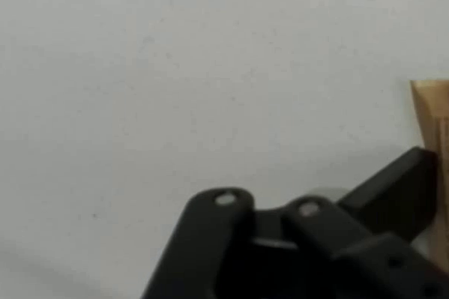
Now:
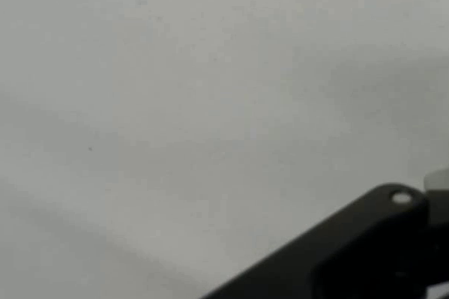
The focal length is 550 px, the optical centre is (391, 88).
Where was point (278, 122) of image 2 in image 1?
[311, 171]
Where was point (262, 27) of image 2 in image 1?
[288, 58]
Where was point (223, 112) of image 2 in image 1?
[246, 163]
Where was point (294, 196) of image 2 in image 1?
hidden
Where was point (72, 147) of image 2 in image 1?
[75, 216]
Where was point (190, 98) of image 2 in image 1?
[207, 149]
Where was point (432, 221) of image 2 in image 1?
on the gripper
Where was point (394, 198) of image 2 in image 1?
on the gripper
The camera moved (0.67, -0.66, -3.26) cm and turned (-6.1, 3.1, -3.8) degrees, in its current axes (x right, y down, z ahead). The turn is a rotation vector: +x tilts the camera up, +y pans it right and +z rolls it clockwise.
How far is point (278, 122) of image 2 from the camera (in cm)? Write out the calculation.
Same point in image 1: (311, 171)
Lens distortion: small
Without the rotation = (311, 171) rotated by (6.1, -3.1, 3.8) degrees = (278, 106)
Parallax in y = 106 − 122 = -16 px
Pixels from centre = 106 − 88 = 18 px
Depth = (focal length × move down − pixels from centre × move ahead) / parallax = (550 × (-0.66) − 18 × (-3.26)) / (-16) = (-363 − (-58.68)) / (-16) = -304.32 / (-16) = 19.0 cm
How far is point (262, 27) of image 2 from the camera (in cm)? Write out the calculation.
Same point in image 1: (288, 58)
Lens distortion: small
Without the rotation = (288, 58) rotated by (6.1, -3.1, 3.8) degrees = (260, -10)
Parallax in y = -10 − 27 = -37 px
Pixels from centre = -10 − 88 = -98 px
Depth = (focal length × move down − pixels from centre × move ahead) / parallax = (550 × (-0.66) − (-98) × (-3.26)) / (-37) = (-363 − 319.48) / (-37) = -682.48 / (-37) = 18.4 cm
